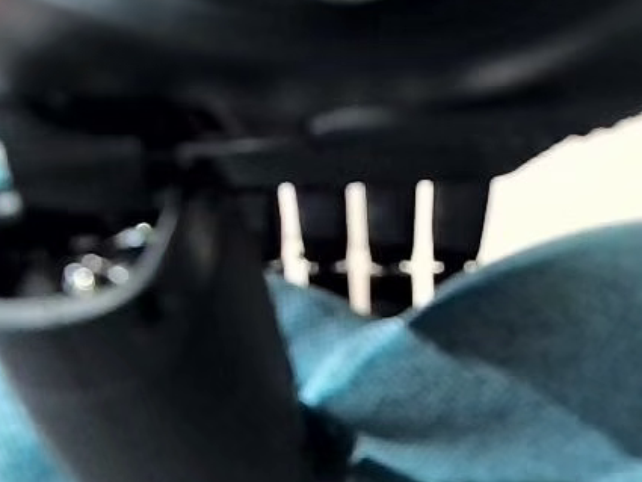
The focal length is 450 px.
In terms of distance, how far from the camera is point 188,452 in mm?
69

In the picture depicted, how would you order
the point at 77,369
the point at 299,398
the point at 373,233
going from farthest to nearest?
the point at 373,233, the point at 299,398, the point at 77,369

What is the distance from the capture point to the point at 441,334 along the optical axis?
103mm

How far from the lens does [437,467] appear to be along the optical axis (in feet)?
0.333

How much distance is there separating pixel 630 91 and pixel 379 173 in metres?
0.036

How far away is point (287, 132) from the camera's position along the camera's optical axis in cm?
6.3

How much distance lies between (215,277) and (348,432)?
2.26 inches

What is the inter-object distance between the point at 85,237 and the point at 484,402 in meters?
0.084

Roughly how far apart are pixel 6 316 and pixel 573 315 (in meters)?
0.105

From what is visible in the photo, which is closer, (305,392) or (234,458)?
(234,458)

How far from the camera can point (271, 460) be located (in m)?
0.080

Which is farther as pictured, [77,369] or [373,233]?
[373,233]

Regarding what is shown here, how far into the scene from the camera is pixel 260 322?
7.6cm

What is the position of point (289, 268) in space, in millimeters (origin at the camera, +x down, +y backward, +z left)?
(8, -125, 8)

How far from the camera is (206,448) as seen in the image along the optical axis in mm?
70

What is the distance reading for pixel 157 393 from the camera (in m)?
0.063

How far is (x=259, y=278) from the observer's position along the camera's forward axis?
78 millimetres

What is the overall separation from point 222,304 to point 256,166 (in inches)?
0.80

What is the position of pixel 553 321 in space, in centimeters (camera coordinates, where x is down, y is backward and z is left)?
(1.9, -10.1, -5.5)

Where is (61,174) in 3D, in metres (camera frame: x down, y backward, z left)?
(-0.008, -0.062, 0.032)

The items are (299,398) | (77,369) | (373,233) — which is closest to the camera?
(77,369)

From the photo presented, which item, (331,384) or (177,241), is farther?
(331,384)
